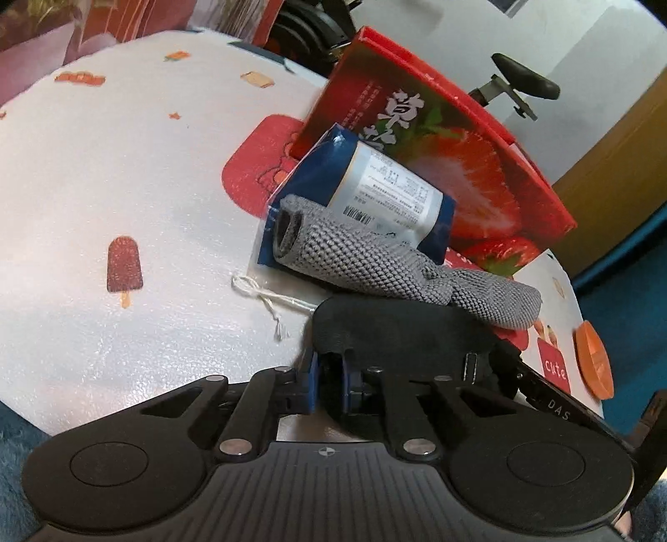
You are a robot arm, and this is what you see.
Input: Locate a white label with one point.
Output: (375, 188)
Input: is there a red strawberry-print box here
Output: Yes
